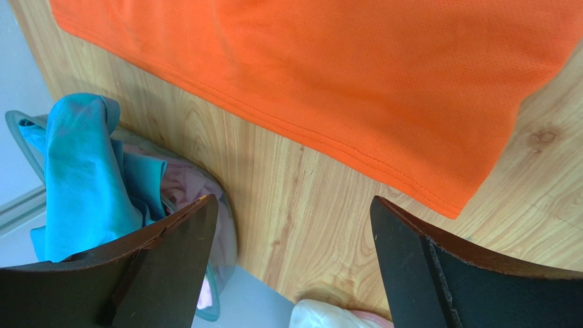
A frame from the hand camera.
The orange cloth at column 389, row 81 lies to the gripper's right.
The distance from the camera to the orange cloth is 7.1 inches.
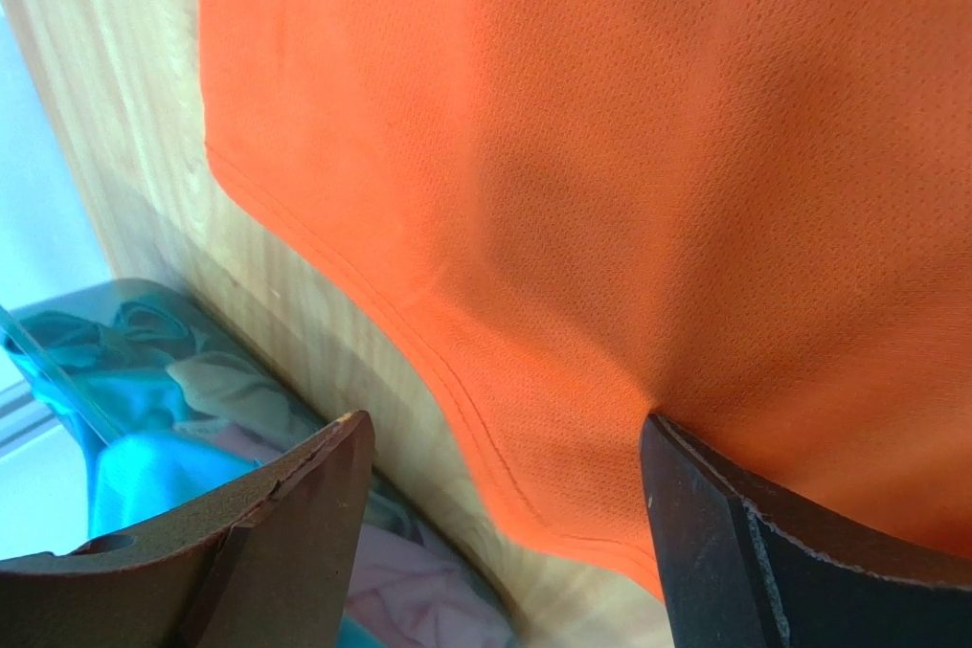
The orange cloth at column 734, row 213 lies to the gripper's right.
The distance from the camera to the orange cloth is 4.1 inches.
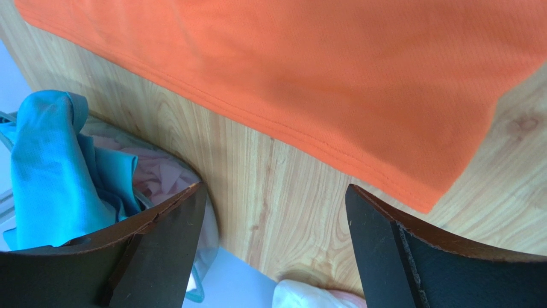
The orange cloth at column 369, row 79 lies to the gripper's right.
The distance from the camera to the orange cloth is 6.1 inches.
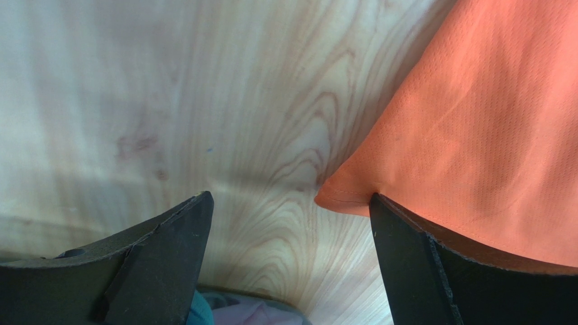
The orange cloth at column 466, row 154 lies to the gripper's right.
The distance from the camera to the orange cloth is 5.4 inches.
